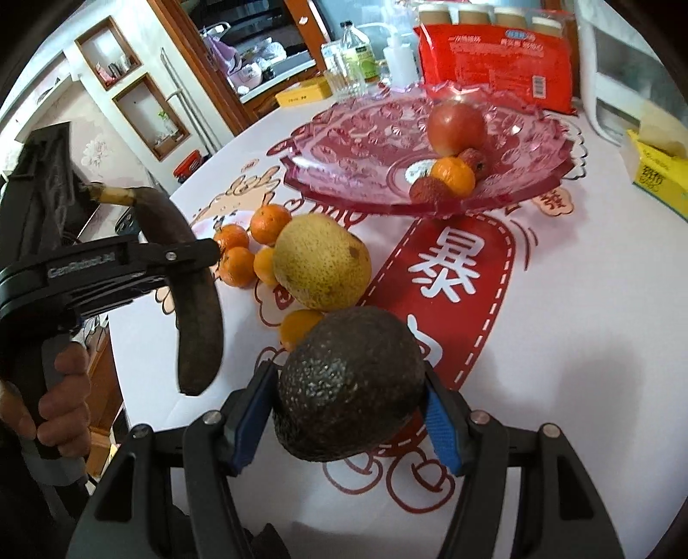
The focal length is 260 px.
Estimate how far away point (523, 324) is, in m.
0.148
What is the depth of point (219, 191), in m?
0.411
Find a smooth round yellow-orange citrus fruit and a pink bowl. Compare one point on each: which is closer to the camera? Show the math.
Smooth round yellow-orange citrus fruit: at (297, 323), depth: about 17.2 cm
Pink bowl: at (359, 152), depth: about 27.7 cm
Comparison: 17.2 < 27.7
Closer to the camera: smooth round yellow-orange citrus fruit
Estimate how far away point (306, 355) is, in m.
0.096
